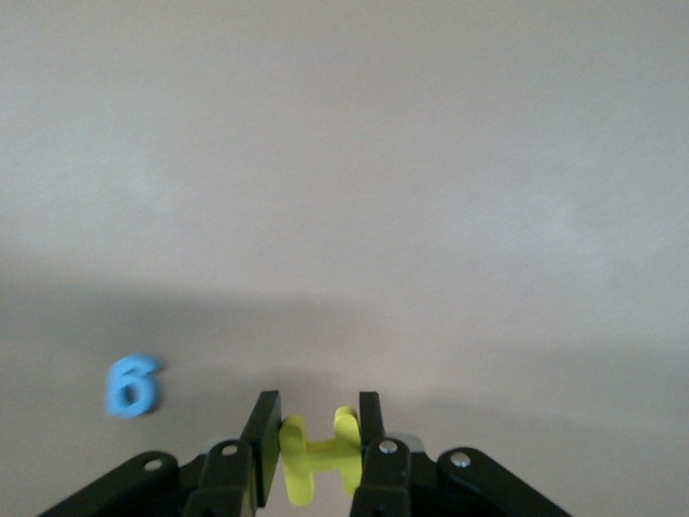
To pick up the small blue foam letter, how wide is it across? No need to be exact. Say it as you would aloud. three centimetres
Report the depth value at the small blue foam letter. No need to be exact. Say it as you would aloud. twenty-three centimetres
